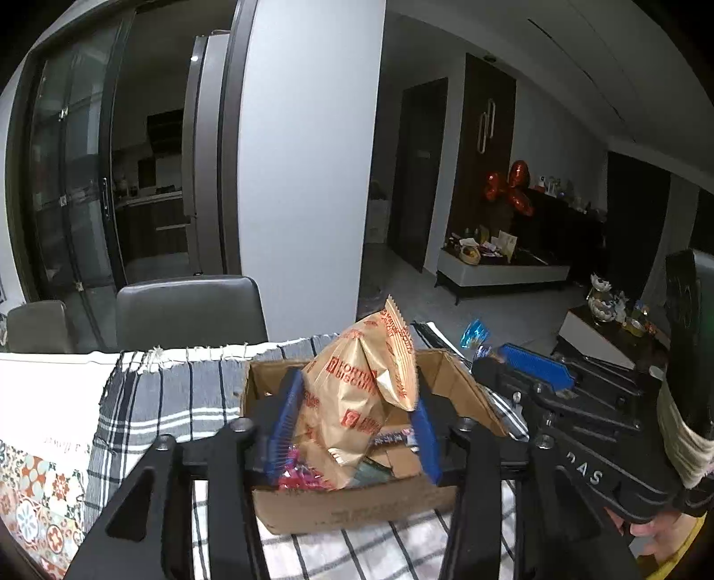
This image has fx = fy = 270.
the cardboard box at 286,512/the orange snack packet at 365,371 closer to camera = The orange snack packet.
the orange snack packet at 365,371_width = 4.0 centimetres.
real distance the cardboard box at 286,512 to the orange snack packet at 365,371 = 16.8 centimetres.
